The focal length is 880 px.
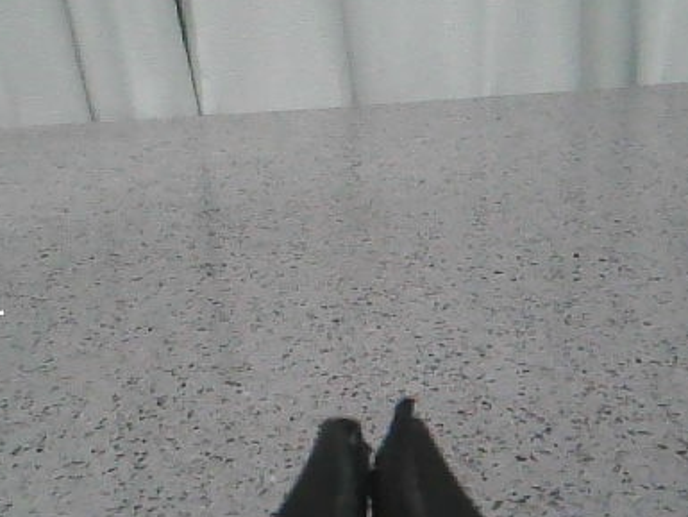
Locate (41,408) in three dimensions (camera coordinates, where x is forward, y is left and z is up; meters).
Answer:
(0.294, 0.098, -0.049)

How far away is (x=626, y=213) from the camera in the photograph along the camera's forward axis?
0.407m

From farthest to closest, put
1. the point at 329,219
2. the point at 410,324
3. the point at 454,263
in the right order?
the point at 329,219 → the point at 454,263 → the point at 410,324

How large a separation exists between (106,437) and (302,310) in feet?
0.307

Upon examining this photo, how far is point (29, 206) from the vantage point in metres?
0.466

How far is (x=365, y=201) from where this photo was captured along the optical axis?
17.44 inches

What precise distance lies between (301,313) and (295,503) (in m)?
0.251

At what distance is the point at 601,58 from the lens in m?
0.610

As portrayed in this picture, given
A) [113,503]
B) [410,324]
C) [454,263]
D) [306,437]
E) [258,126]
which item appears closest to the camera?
[113,503]

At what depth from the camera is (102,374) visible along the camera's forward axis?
0.310 metres

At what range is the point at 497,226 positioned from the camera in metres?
0.405

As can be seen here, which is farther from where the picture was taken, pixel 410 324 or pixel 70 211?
pixel 70 211

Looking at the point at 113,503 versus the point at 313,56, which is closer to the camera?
the point at 113,503

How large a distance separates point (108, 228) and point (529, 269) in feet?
0.671

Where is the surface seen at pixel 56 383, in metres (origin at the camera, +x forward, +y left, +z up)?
(0.308, 0.098, -0.043)

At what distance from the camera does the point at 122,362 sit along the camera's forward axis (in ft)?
1.040

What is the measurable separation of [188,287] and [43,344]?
2.43 inches

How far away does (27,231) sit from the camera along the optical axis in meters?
0.434

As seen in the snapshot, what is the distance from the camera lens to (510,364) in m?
0.298

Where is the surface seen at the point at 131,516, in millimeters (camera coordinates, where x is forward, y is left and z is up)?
(244, 57, -69)

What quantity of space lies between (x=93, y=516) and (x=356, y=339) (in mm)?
112

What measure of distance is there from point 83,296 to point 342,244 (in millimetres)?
113
